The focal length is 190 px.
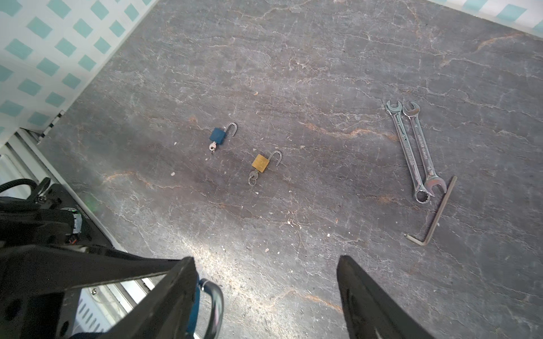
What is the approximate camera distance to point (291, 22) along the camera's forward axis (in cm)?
41.5

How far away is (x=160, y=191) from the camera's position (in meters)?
0.367

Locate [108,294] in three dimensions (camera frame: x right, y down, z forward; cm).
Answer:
(-27.6, 21.7, 33.1)

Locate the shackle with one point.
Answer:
(215, 305)

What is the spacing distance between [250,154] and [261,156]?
0.027 meters

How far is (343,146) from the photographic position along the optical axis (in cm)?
33.2

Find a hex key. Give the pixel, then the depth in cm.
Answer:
(440, 212), 28.1 cm

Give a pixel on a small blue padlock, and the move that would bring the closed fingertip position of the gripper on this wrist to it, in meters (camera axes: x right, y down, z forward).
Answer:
(218,136), offset (-0.092, -0.097, 0.271)

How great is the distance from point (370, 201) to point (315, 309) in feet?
0.573

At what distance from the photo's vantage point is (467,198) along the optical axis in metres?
0.284

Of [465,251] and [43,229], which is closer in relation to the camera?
[43,229]

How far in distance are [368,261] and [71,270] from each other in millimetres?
326

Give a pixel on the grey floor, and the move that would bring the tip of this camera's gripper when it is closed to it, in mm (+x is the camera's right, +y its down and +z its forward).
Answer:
[293,74], offset (54, -217, 289)

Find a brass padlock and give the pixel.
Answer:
[260, 163]

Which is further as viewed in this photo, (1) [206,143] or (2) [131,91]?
(2) [131,91]

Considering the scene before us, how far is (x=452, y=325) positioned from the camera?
0.826 feet

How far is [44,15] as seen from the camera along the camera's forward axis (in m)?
0.413

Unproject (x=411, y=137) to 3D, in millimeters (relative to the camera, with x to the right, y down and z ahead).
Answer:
(243, -39, 317)

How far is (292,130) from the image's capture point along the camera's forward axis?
35.5cm

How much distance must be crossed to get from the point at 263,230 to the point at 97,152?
0.395m

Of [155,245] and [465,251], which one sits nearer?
[465,251]

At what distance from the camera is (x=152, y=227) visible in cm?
35.1
